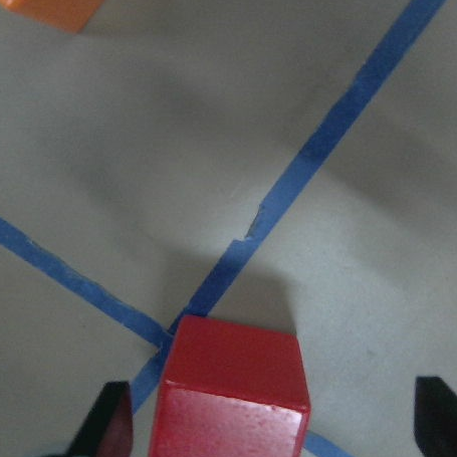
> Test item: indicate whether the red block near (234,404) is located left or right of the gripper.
left
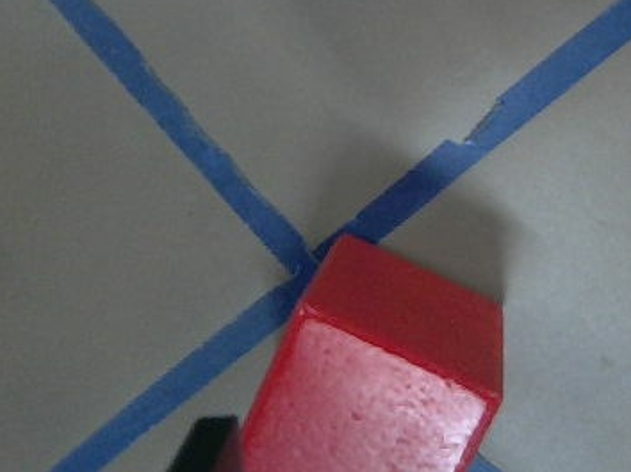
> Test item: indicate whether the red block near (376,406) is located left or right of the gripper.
left
